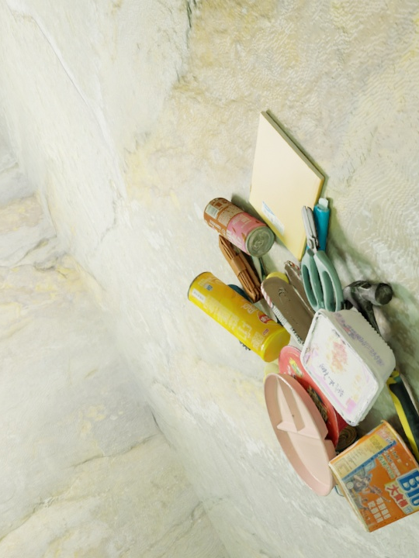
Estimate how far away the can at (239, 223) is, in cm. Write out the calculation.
Opposite edges: (207, 204), (270, 249)
True size parallel to the image plane ≈ 13.2 cm
Apparent size = √((270 - 207)² + (249 - 204)²) = 77 px
Focal length ≈ 710 px
Depth = focal length × true size / apparent size = 710 × 13.2 / 77 = 121.7 cm
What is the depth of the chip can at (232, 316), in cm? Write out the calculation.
Opposite edges: (192, 281), (281, 350)
True size parallel to the image plane ≈ 20.9 cm
Apparent size = √((281 - 192)² + (350 - 281)²) = 113 px
Depth = focal length × true size / apparent size = 710 × 20.9 / 113 = 131.3 cm
